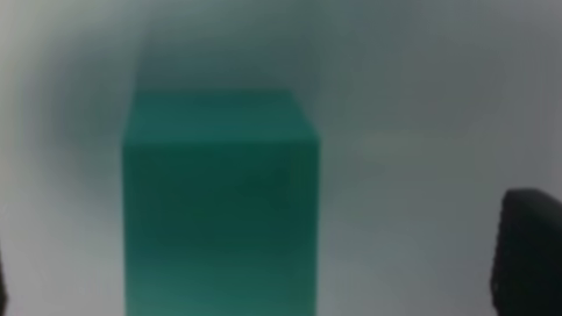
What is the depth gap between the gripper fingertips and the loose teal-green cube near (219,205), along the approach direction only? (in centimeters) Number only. 1.7
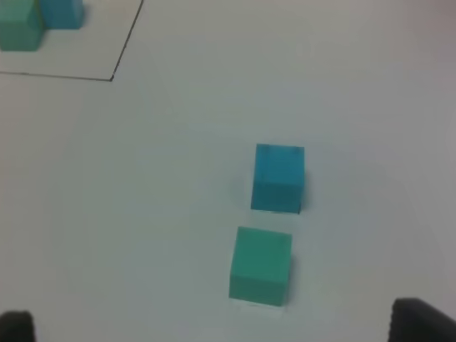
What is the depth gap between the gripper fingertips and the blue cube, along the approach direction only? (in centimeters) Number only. 27.8
